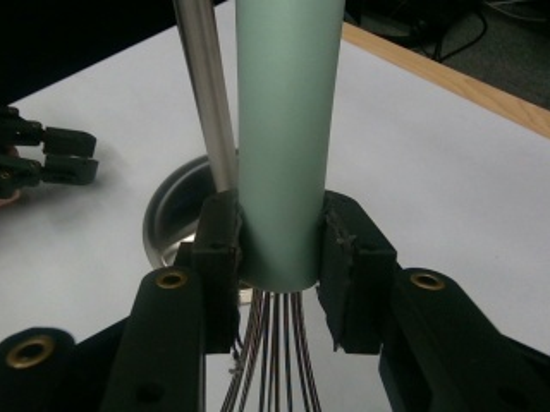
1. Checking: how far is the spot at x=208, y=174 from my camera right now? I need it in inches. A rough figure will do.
13 in
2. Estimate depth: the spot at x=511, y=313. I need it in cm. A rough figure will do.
25 cm
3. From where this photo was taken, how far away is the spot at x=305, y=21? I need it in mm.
75 mm
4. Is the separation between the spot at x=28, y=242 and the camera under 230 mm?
no
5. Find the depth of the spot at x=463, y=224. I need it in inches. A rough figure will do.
12 in
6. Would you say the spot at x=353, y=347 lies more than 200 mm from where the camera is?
no
